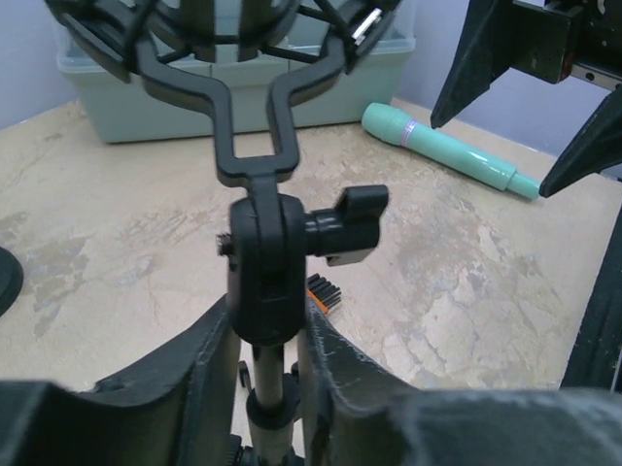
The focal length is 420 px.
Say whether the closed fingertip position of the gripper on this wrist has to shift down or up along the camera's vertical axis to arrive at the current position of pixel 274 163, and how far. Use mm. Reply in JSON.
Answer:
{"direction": "up", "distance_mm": 41}

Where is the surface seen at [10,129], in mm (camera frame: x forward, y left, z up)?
(548, 411, 141)

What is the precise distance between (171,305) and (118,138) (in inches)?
10.68

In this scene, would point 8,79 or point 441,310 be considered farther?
point 8,79

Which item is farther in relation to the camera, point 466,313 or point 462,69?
point 466,313

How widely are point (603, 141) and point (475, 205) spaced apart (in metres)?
0.265

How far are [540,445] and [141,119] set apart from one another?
55.6cm

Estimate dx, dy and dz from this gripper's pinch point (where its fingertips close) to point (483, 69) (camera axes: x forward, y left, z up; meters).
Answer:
(0.150, -0.135, 0.139)

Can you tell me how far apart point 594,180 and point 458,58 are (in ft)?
1.217

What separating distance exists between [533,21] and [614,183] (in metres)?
0.367

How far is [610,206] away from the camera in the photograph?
51.5 cm

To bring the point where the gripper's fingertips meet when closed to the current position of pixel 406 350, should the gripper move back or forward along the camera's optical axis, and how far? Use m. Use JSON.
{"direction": "forward", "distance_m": 0.212}

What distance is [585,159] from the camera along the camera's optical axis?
0.241 metres

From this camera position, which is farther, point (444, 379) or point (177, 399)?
point (444, 379)

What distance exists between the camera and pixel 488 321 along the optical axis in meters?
0.386

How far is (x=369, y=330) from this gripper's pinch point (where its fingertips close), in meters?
0.241

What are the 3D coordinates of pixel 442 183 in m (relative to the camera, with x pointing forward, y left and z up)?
(0.524, -0.161, 0.061)

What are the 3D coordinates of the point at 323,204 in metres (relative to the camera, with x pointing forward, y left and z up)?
(0.483, -0.013, 0.033)

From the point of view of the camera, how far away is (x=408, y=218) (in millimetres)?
474

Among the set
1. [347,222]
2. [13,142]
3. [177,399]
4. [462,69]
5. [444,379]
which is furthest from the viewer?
[13,142]

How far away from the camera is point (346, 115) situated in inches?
23.06

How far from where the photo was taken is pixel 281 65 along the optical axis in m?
0.487

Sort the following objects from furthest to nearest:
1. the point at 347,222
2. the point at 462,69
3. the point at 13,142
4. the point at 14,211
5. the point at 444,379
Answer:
the point at 13,142
the point at 14,211
the point at 444,379
the point at 462,69
the point at 347,222

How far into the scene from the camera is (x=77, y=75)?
0.448 metres

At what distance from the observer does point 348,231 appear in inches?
3.84

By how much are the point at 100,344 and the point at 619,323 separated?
46.4cm

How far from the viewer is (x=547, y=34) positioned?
0.276 m
